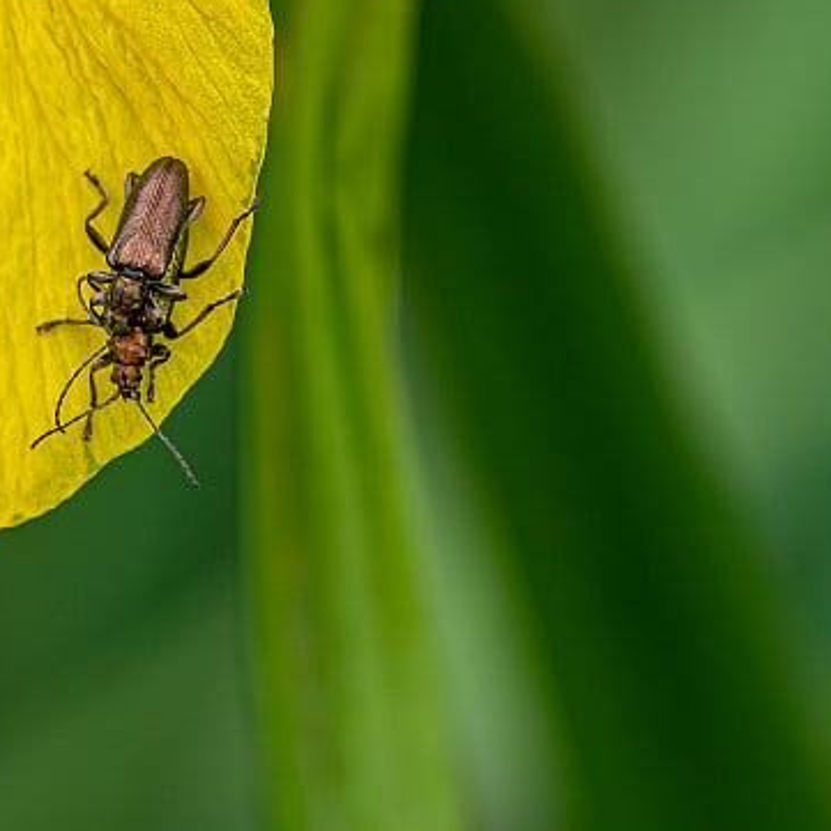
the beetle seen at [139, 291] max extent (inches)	0.4
